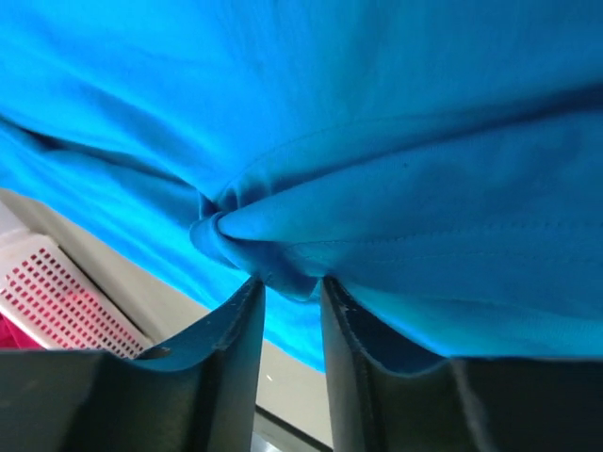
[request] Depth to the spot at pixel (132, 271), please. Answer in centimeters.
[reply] about 37.7 cm
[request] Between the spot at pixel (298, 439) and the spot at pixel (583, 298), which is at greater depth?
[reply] the spot at pixel (298, 439)
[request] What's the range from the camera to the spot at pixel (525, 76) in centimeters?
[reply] about 6.5 cm
